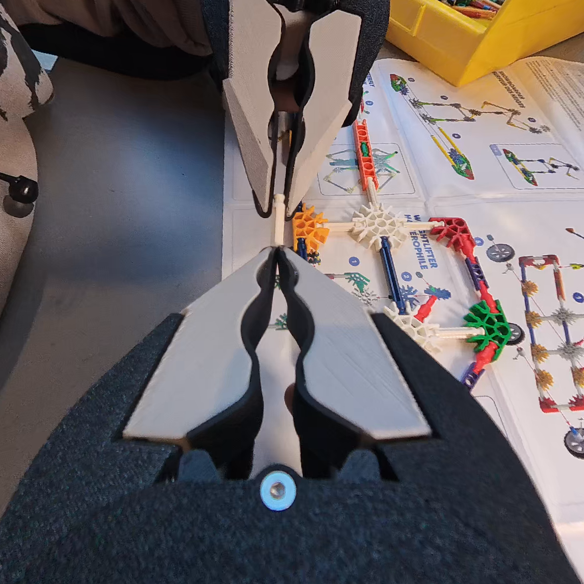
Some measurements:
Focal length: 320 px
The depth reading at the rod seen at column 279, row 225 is 6.1 inches.
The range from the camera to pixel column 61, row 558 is 1.8 inches.
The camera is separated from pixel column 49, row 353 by 6.4 inches.
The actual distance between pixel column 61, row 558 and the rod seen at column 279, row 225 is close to 5.2 inches.
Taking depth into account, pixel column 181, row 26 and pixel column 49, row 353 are 10.0 inches apart.
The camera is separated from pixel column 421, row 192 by 9.3 inches.
